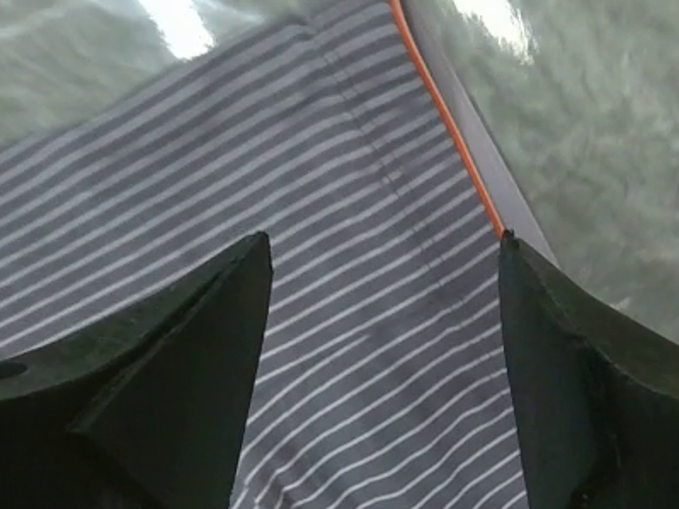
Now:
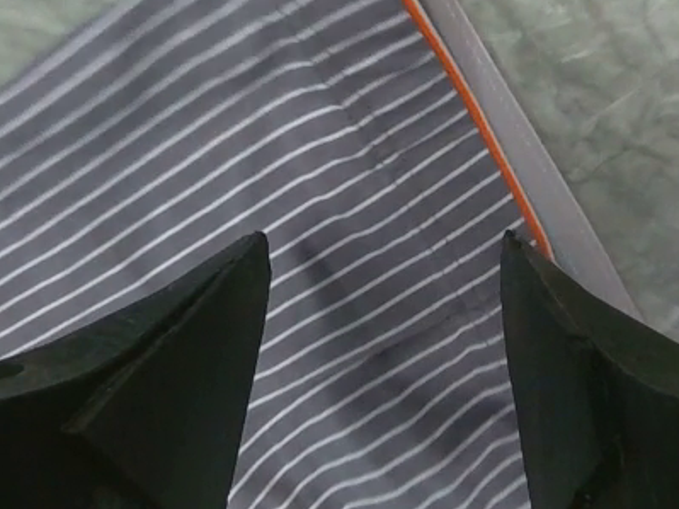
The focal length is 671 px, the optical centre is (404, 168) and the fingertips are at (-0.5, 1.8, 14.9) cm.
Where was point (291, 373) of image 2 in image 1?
[305, 346]
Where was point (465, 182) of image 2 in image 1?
[448, 194]
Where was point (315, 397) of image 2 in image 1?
[322, 369]
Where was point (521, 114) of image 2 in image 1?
[493, 147]
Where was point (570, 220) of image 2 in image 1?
[528, 230]
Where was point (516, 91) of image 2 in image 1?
[490, 130]
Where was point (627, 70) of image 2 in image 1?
[570, 119]
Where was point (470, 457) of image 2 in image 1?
[444, 423]
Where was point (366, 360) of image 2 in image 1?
[367, 337]
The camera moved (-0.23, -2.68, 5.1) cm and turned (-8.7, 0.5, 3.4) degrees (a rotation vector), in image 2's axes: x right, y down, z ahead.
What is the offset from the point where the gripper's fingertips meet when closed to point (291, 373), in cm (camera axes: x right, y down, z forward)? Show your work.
Same point in image 1: (305, 346)
Lens distortion: small
Corrected for the turn = (305, 346) rotated by (8.7, -0.5, -3.4) degrees = (309, 246)
Disparity in y = 246 - 373 = -127 px
Pixels from centre = 246 - 168 = 78 px
Depth = (focal length × move down - pixels from centre × move ahead) / disparity = (671 × (-2.68) - 78 × 5.1) / (-127) = (-1798.28 - 397.8) / (-127) = -2196.08 / (-127) = 17.3 cm
Right of the camera = (x - centre x) × depth / focal length = (291 - 404) × 17.3 / 671 = -2.9 cm
Down from the camera = (y - centre y) × depth / focal length = (373 - 168) × 17.3 / 671 = 5.3 cm
Offset = (right, down, depth) - fingertips = (-2.9, 5.3, 17.3) - (-0.5, 1.8, 14.9) = (-2.4, 3.5, 2.4) cm
Would closing now pinch that exact spot? no
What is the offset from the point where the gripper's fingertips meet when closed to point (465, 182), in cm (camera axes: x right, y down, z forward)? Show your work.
Same point in image 1: (448, 194)
Lens distortion: small
Corrected for the turn = (448, 194) rotated by (8.7, -0.5, -3.4) degrees = (441, 89)
Disparity in y = 89 - 182 = -93 px
Pixels from centre = 89 - 168 = -79 px
Depth = (focal length × move down - pixels from centre × move ahead) / disparity = (671 × (-2.68) - (-79) × 5.1) / (-93) = (-1798.28 - (-402.9)) / (-93) = -1395.38 / (-93) = 15.0 cm
Right of the camera = (x - centre x) × depth / focal length = (465 - 404) × 15.0 / 671 = 1.4 cm
Down from the camera = (y - centre y) × depth / focal length = (182 - 168) × 15.0 / 671 = 0.3 cm
Offset = (right, down, depth) - fingertips = (1.4, 0.3, 15.0) - (-0.5, 1.8, 14.9) = (1.9, -1.5, 0.1) cm
Would closing now pinch that exact spot? maybe
